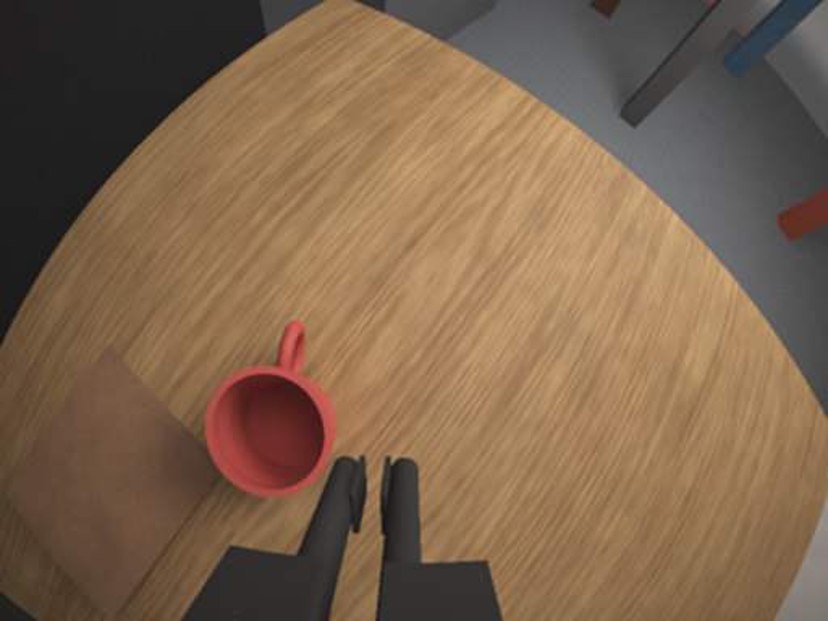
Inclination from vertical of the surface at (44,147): 0 deg
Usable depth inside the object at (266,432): 2.8in
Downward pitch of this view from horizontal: 76 deg
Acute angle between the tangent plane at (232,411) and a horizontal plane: 88 deg
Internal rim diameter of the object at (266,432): 2.8in
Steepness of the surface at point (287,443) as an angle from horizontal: 0 deg
